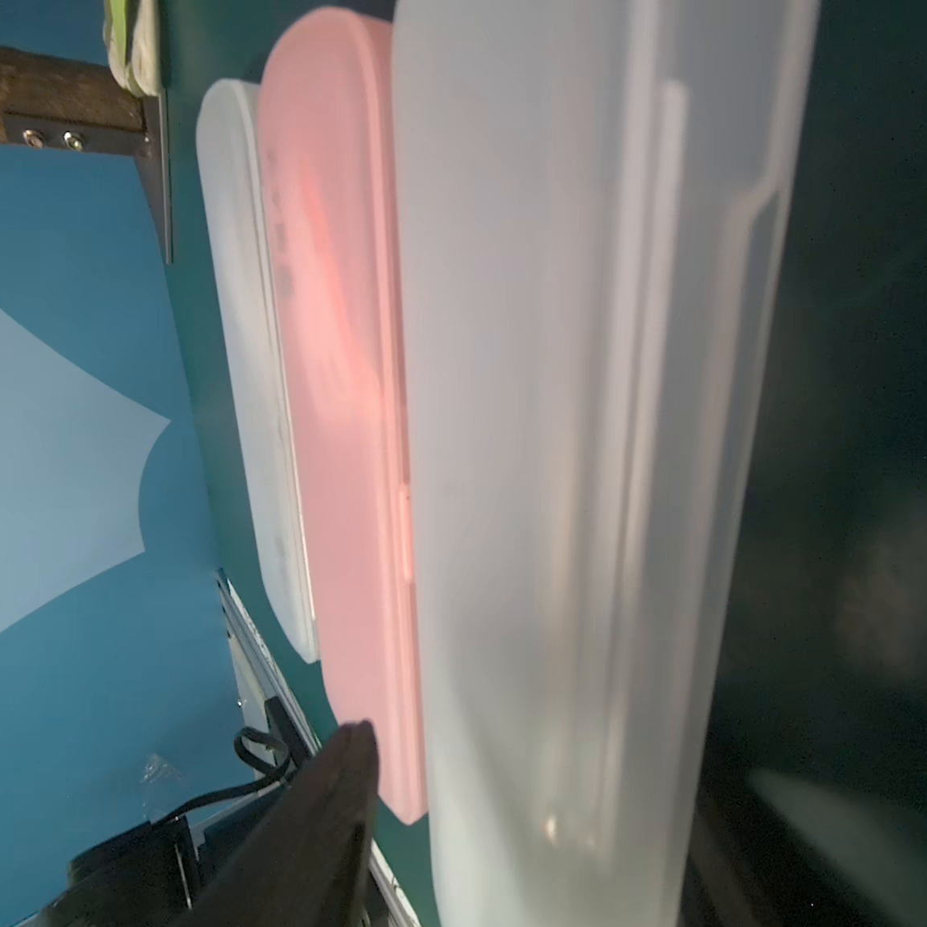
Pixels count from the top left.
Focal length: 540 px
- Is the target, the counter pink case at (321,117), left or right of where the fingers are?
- Confirmed: left.
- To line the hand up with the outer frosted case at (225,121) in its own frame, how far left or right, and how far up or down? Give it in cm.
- Move the gripper 10.1 centimetres to the left and 9.9 centimetres up.
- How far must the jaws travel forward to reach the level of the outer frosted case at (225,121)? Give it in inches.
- About 5.8 inches, forward only.
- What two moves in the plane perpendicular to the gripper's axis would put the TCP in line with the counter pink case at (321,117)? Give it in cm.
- The sideways and vertical offset from the gripper's axis to the counter pink case at (321,117) is 4.5 centimetres to the left and 9.6 centimetres up.
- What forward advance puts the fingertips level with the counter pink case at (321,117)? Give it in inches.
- Around 2.9 inches to go.
